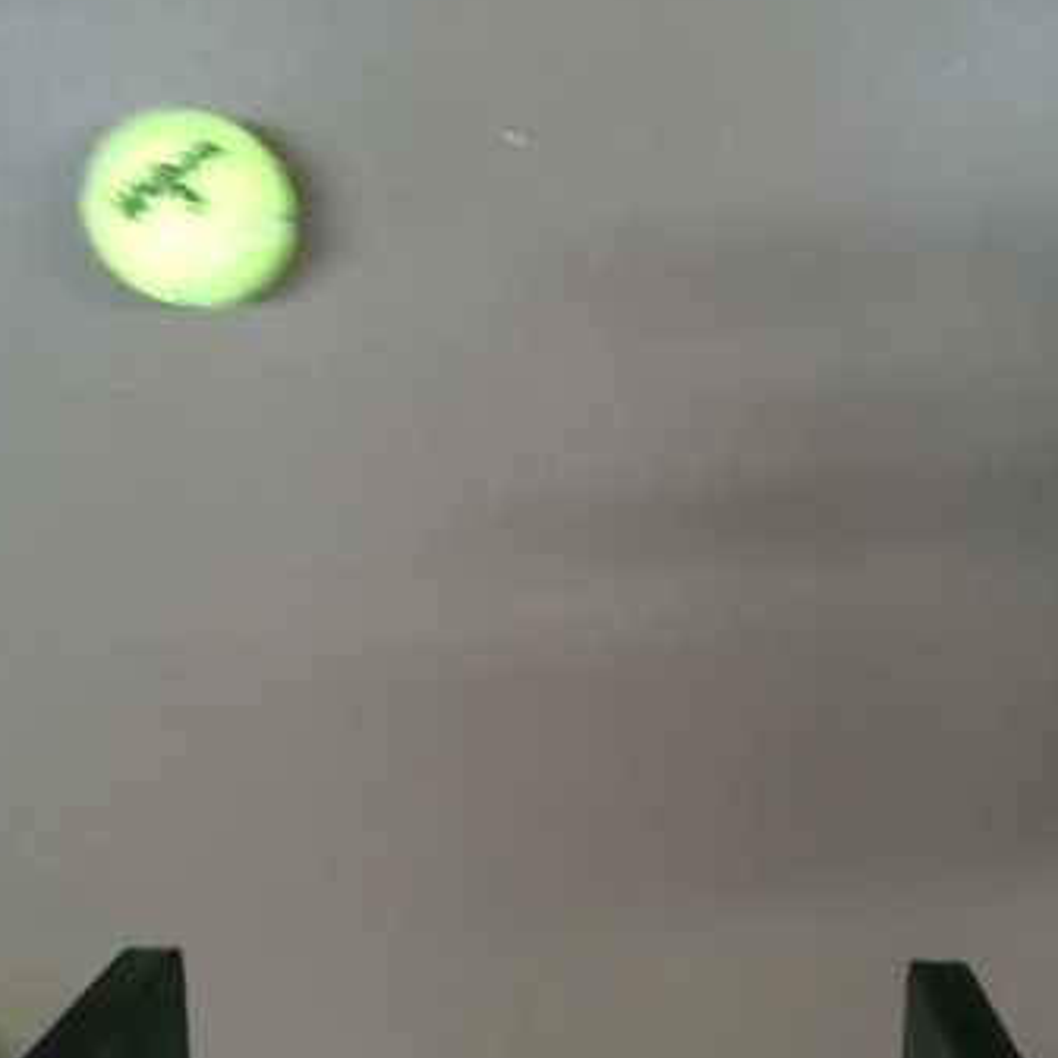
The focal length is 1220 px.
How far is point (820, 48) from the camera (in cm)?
48.3
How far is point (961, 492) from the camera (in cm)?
55.1
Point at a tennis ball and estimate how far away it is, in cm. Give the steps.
Pixel: (190, 206)
Edges: (80, 207), (297, 207)
Span in pixels = 297 − 80 = 217 px
True span ≈ 7.2 cm
Distance from the camera = focal length × true span ÷ span in pixels = 1220 × 7.2 ÷ 217 = 40.5 cm
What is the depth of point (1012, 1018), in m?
0.648
